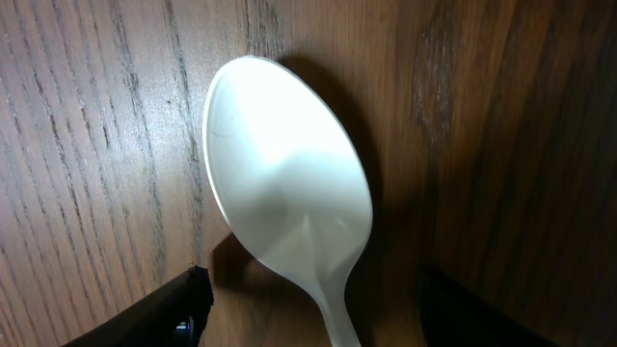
Question: What offset, measured in the gripper's frame, separates the fingertips from the spoon, in inches?
Answer: Left 0.2 inches / up 1.3 inches / forward 0.2 inches

